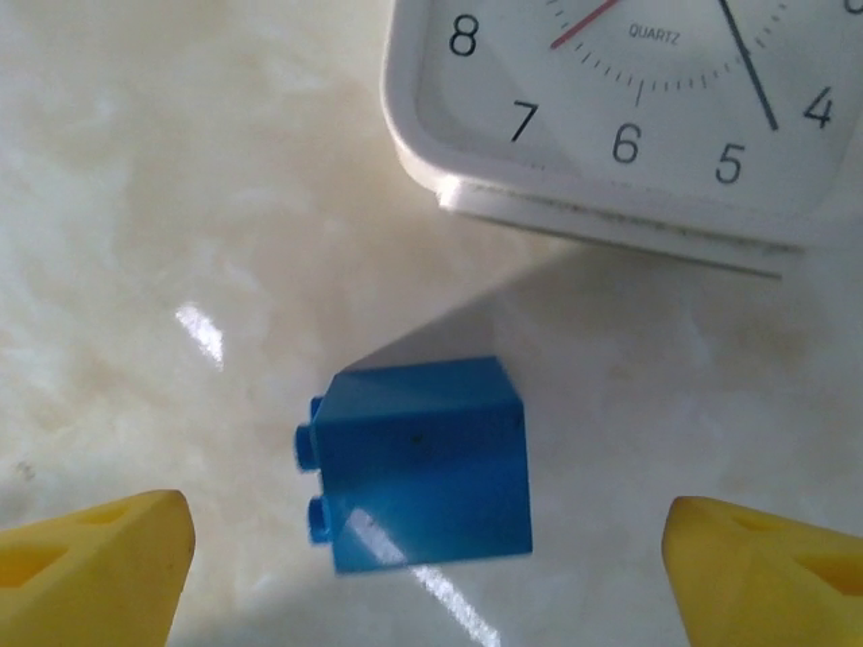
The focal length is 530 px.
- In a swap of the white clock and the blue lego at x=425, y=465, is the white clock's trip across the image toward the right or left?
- left
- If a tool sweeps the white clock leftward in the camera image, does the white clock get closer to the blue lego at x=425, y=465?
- yes
